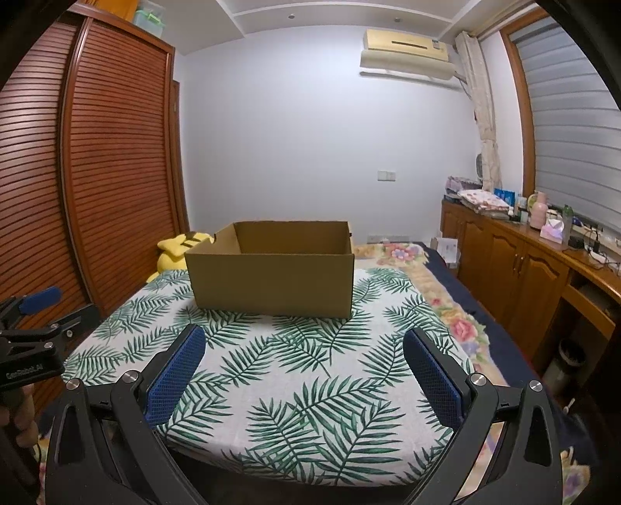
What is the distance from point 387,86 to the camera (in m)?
1.658

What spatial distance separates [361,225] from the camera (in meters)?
2.184

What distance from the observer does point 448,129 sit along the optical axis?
1.731 m

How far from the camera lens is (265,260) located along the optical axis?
38.3 cm

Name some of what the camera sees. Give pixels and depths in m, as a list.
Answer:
- open brown cardboard box [274, 283]: 0.399 m
- palm-leaf cloth [295, 368]: 0.305 m
- floral blanket [454, 311]: 0.777 m

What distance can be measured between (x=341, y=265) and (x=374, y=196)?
188.3 cm

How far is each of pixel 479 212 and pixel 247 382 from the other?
177.7cm

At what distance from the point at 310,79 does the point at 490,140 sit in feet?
5.431

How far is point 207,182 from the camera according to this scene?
6.994 ft

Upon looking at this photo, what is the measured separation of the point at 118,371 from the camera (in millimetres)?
260

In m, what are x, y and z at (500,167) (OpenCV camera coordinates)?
(1.664, -0.761, 1.397)

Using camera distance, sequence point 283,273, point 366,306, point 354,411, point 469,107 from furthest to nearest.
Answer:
1. point 469,107
2. point 366,306
3. point 283,273
4. point 354,411

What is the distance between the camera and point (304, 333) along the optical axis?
0.378 meters

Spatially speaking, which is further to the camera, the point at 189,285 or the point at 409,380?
the point at 189,285

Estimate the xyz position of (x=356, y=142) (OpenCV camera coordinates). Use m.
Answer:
(0.465, -1.008, 1.899)

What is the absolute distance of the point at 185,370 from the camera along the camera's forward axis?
0.284 ft

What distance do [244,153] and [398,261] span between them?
1.627m

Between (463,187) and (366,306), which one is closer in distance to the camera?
(366,306)
